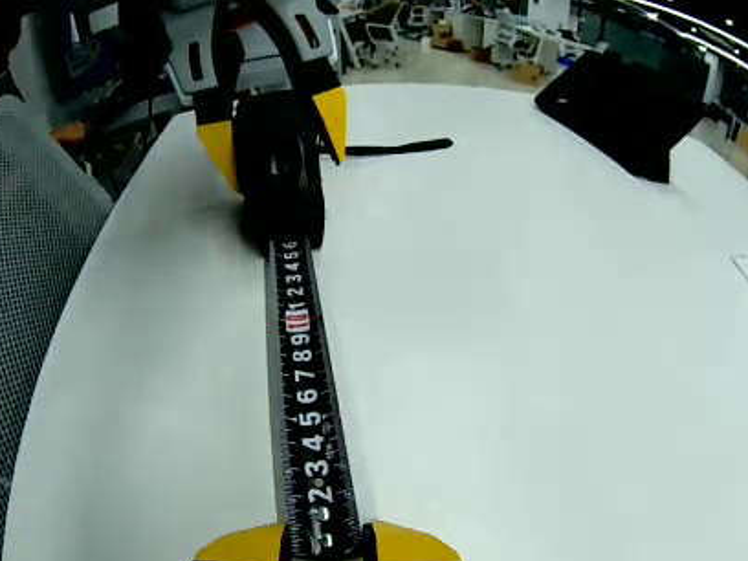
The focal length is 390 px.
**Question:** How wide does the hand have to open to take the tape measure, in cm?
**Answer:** approximately 2.5 cm

